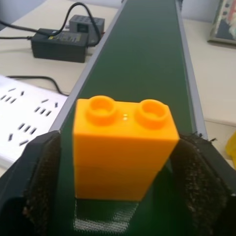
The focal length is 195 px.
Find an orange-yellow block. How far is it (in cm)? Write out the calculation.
Position in the image: (123, 148)
Endpoints: (73, 148), (169, 155)
Size in the image = sqrt((169 - 73)^2 + (155 - 148)^2) = 96 px
Physical size: about 3.6 cm
Distance from the camera = focal length * physical size / size in the image = 195 * 3.6 / 96 = 7.3 cm
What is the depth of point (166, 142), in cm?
6.8
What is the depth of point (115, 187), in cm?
8.6
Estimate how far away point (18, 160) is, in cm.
7.2
